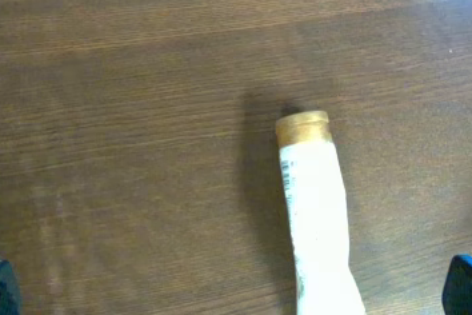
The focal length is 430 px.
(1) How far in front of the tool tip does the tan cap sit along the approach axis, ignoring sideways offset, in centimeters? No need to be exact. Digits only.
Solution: 27
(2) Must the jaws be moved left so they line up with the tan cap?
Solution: no
